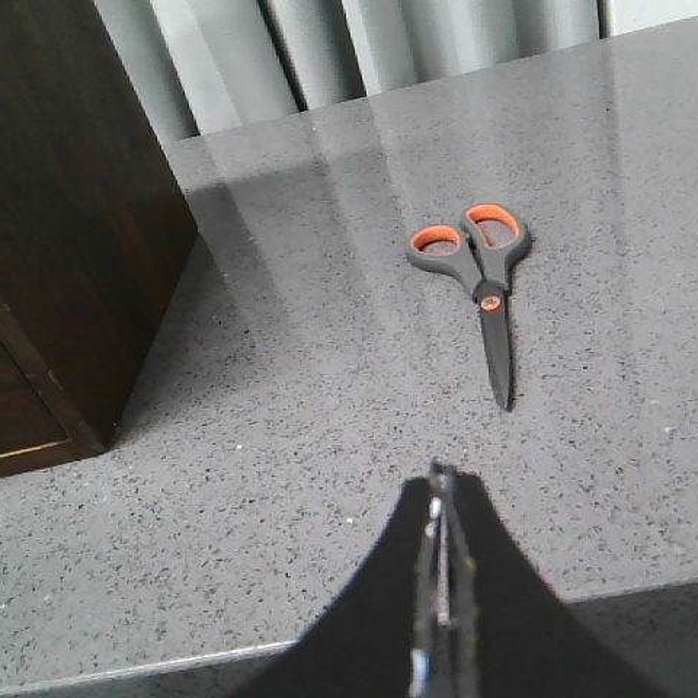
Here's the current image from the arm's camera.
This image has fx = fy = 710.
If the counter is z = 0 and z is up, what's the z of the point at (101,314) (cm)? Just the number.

4.9

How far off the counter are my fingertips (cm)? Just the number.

13.8

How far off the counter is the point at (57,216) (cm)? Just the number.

10.5

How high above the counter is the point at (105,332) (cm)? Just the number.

4.1

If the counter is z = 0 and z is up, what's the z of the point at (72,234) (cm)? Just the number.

9.2

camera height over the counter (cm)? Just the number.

23.2

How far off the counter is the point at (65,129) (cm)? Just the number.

13.4

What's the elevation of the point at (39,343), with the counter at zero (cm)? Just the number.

7.1

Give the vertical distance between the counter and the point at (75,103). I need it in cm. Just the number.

13.9

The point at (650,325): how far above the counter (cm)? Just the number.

0.0

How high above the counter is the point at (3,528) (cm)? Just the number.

0.0

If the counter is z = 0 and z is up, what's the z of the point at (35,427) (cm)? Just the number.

2.8

